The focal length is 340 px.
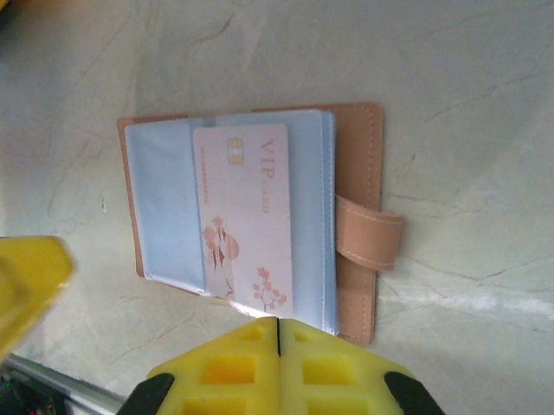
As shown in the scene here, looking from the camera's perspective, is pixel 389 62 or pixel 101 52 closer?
pixel 389 62

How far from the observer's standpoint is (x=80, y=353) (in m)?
0.325

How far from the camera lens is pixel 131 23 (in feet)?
0.633

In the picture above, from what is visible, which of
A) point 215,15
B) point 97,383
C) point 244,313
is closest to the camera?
point 215,15

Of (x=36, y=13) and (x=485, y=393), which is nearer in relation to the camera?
(x=485, y=393)

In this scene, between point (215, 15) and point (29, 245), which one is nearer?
point (29, 245)

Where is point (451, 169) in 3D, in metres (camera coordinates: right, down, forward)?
(0.063, -0.014, 0.119)

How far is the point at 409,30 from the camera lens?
0.117m

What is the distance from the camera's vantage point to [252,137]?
0.142 m

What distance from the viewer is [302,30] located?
0.138 m

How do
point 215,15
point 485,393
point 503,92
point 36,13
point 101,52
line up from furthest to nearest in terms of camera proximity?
point 36,13, point 101,52, point 215,15, point 485,393, point 503,92

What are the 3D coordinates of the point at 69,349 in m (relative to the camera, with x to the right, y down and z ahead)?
(-0.203, 0.141, 0.336)

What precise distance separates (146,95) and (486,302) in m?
0.196

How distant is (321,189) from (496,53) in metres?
0.070

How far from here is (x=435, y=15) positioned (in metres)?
0.112

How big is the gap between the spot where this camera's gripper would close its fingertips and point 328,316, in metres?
0.054

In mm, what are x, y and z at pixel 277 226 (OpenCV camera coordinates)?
(2, 8, 144)

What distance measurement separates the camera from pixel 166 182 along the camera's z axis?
188mm

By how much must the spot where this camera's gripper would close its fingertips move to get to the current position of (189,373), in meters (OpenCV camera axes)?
(-0.017, -0.004, -0.029)

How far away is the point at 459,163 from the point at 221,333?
15.8cm

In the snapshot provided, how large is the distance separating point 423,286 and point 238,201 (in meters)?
0.085

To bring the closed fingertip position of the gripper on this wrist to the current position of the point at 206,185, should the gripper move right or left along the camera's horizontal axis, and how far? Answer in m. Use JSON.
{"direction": "left", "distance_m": 0.034}

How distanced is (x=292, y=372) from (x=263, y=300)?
0.310 ft

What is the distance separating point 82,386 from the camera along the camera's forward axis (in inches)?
13.21

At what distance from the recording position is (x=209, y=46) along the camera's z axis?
16.5cm

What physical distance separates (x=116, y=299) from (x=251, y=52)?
0.699 ft

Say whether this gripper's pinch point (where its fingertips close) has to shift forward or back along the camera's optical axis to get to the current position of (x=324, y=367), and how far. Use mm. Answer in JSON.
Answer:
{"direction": "back", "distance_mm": 21}
